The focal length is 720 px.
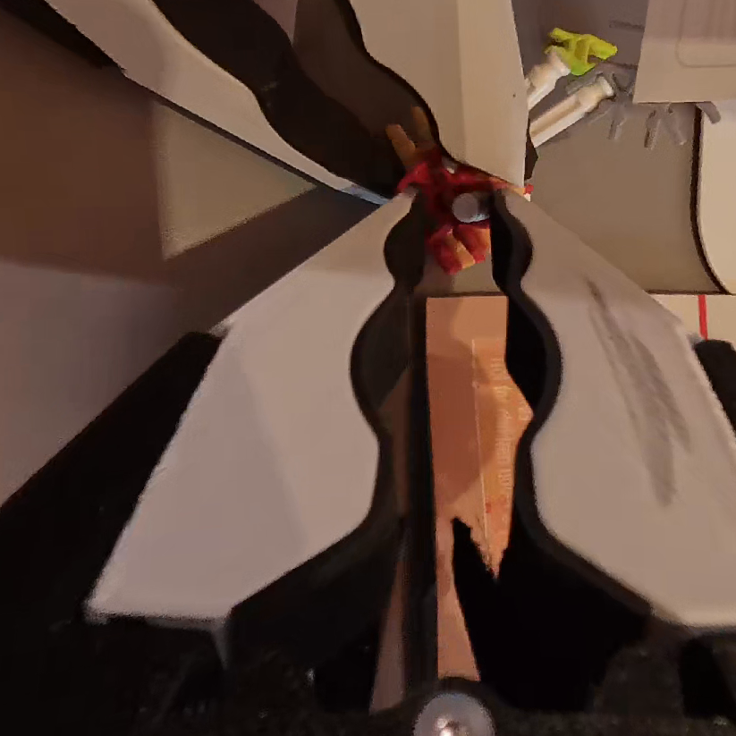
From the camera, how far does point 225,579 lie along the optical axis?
0.071 metres

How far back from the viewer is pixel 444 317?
16.7cm

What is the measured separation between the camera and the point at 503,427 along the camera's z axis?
0.169 m

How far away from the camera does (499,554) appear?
16.8 cm

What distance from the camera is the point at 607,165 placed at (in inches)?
7.23

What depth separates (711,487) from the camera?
7.3cm

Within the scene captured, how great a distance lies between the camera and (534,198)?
178mm

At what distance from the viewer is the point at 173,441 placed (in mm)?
85

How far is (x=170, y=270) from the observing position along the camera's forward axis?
153 mm
